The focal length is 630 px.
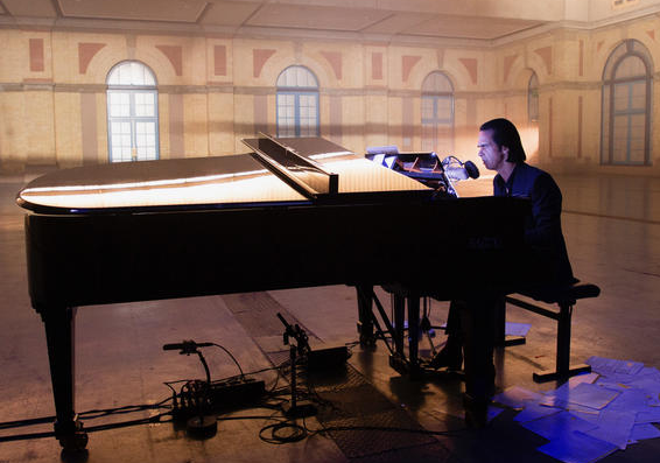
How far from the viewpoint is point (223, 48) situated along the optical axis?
57.2 feet

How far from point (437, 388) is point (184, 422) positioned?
1.13 m

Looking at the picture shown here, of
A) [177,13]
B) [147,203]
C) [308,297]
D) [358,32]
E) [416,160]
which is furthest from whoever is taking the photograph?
[358,32]

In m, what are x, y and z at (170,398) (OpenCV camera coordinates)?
(-0.71, 0.74, 2.84)

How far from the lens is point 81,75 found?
16.7 meters

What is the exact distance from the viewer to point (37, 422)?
2641mm

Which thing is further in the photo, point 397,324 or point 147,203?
point 397,324

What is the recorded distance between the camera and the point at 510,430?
2452 mm

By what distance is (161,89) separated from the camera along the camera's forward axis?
1726 cm

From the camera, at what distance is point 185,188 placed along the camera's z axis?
8.20ft

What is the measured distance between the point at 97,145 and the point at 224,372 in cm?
1533

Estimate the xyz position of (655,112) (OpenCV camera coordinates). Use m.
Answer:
(8.31, -3.03, 15.76)

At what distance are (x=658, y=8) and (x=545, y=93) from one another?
380cm

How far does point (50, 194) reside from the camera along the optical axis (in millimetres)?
2335

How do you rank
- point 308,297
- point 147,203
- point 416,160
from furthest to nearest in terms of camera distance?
point 308,297 → point 416,160 → point 147,203

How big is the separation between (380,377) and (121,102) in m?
15.8

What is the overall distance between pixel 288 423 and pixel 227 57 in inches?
636

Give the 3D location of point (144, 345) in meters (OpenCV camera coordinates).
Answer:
(-1.06, 0.65, 3.63)

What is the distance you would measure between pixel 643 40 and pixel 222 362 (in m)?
16.3

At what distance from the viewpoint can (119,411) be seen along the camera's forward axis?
9.03 ft

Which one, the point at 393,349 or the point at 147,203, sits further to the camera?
the point at 393,349

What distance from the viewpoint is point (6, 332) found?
387cm

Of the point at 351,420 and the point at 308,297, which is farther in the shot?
the point at 308,297
